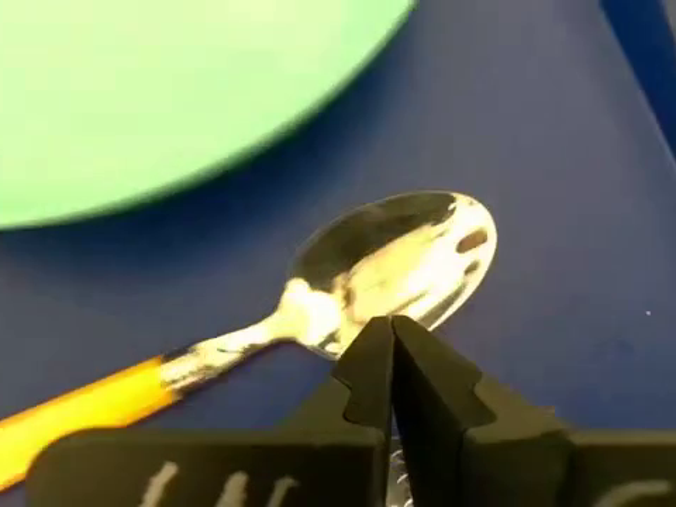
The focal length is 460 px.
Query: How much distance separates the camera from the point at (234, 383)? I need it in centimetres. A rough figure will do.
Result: 13 centimetres
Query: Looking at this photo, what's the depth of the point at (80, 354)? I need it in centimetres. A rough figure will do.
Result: 13 centimetres
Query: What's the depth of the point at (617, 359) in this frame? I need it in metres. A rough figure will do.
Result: 0.13 metres
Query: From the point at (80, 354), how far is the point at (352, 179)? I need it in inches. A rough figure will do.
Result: 4 inches
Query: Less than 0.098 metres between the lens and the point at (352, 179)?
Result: no
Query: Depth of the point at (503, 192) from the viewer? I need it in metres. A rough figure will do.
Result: 0.14 metres
